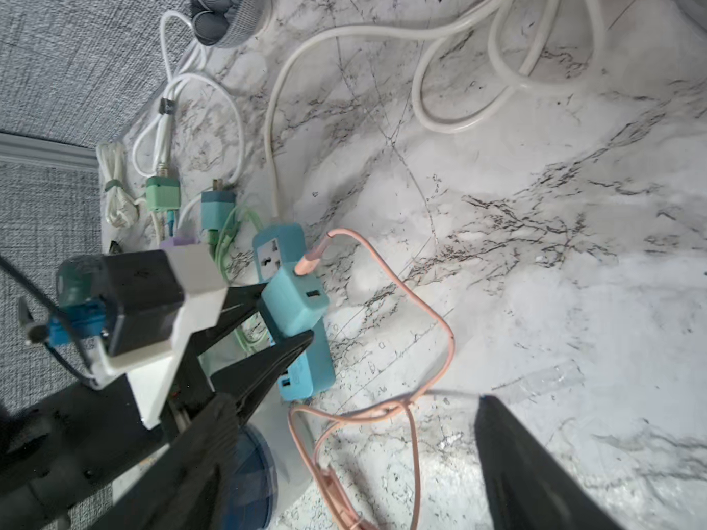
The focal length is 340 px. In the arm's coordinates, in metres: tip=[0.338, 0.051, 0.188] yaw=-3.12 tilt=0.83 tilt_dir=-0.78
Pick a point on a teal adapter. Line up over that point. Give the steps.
Teal adapter: pixel (299, 308)
Where the gripper would land: (513, 325)
Offset right in the picture: about -0.124 m
Offset up in the picture: about 0.008 m
Picture right, in the arm's axes = (cos(yaw), sin(yaw)) = (cos(-3.12), sin(-3.12)) = (-1.000, -0.022)
Picture up, in the arm's axes = (-sin(yaw), cos(yaw)) = (0.022, -1.000)
Move = offset right * picture right + offset up * picture up = -0.124 * (-1.000, -0.022) + 0.008 * (0.022, -1.000) = (0.124, -0.005) m
Goal = tip + move = (0.338, 0.051) + (0.124, -0.005) = (0.462, 0.046) m
Distance to move = sqrt(0.124^2 + (-0.005)^2) = 0.124 m
Lined up already (within 0.02 m)? 0.124 >= 0.02, so no
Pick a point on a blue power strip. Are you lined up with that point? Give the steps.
Blue power strip: pixel (278, 247)
Where the gripper would land: (513, 325)
Offset right in the picture: about -0.211 m
Offset up in the picture: about 0.051 m
Picture right, in the arm's axes = (cos(yaw), sin(yaw)) = (cos(-3.12), sin(-3.12)) = (-1.000, -0.022)
Picture up, in the arm's axes = (-sin(yaw), cos(yaw)) = (0.022, -1.000)
Move = offset right * picture right + offset up * picture up = -0.211 * (-1.000, -0.022) + 0.051 * (0.022, -1.000) = (0.212, -0.046) m
Goal = tip + move = (0.338, 0.051) + (0.212, -0.046) = (0.550, 0.005) m
Distance to move = sqrt(0.212^2 + (-0.046)^2) = 0.217 m
Lined up (within 0.02 m)? 0.217 >= 0.02, so no
